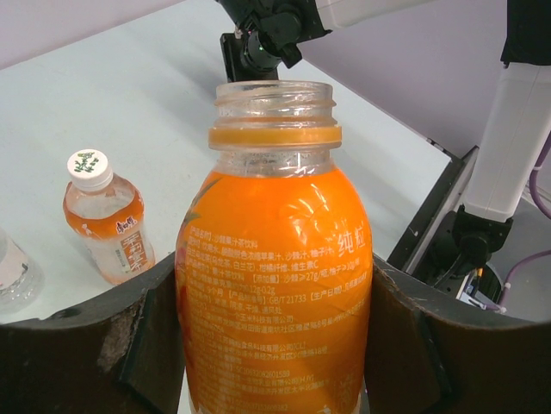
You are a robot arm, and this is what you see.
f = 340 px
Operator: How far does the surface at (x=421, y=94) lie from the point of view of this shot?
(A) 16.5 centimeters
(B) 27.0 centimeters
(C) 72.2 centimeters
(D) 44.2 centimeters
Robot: C
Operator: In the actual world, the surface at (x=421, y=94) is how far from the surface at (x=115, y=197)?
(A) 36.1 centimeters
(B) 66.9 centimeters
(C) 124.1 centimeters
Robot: B
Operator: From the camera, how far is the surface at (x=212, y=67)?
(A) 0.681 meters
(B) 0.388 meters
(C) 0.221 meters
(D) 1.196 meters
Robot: A
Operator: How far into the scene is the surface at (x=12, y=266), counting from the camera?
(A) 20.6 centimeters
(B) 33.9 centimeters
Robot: B
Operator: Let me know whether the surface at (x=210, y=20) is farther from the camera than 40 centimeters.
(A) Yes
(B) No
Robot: A
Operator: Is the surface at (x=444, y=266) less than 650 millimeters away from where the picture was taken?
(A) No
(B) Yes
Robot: B
